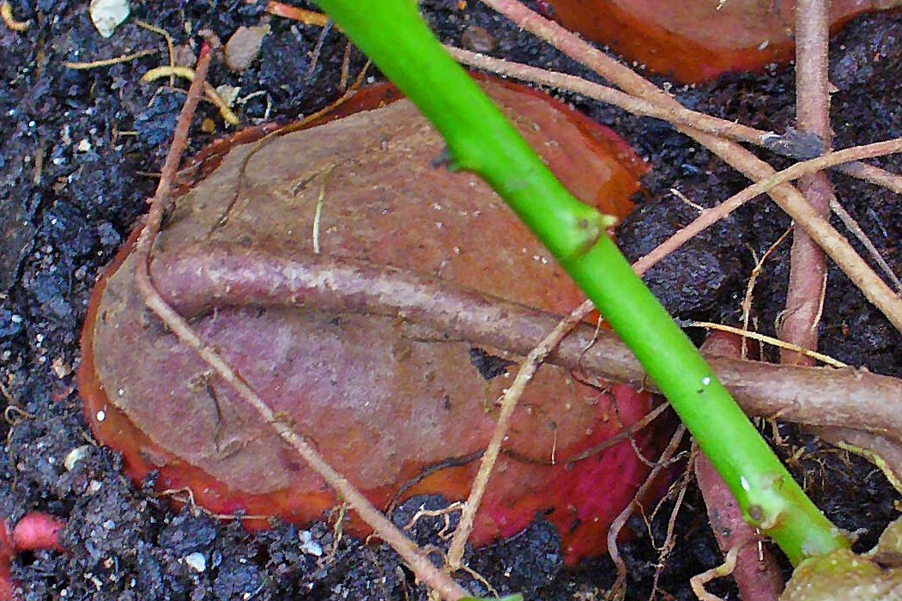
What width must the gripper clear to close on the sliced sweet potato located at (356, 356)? approx. 5.4 centimeters
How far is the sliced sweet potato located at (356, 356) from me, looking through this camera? approx. 24.1 centimeters
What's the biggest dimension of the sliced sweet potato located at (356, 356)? approx. 7.9 centimeters
